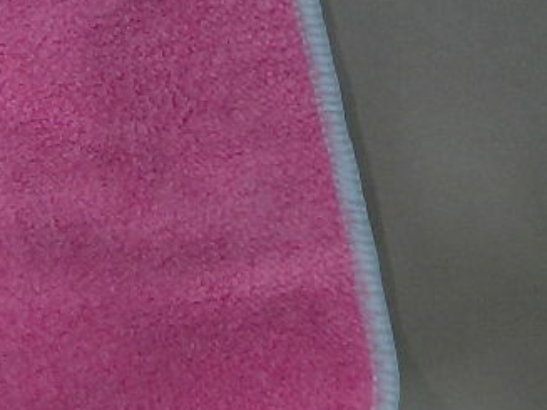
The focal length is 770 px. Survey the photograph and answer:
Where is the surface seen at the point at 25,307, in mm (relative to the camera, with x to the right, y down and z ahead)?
(-76, 31, 233)

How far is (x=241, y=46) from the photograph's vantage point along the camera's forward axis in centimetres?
20.5

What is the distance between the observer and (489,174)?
0.19m

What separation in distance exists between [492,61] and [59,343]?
146mm

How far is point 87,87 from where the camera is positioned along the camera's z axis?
0.22 meters

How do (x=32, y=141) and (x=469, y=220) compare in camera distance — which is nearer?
(x=469, y=220)

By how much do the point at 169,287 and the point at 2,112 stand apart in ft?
0.24

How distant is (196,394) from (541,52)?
0.13 meters

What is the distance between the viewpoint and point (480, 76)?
190 millimetres

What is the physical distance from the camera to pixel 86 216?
0.22m

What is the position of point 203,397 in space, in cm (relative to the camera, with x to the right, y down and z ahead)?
(-2.0, 5.4, 21.9)

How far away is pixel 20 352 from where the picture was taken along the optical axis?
0.773ft

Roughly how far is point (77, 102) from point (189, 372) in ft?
0.28

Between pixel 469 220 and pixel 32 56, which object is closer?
pixel 469 220

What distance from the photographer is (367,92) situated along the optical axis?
0.20 metres

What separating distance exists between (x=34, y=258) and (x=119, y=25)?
0.246 ft

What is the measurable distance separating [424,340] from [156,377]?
0.249ft

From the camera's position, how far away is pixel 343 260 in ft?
0.67

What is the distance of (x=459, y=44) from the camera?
0.19 m

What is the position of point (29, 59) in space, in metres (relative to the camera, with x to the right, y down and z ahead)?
(-0.074, -0.044, 0.226)
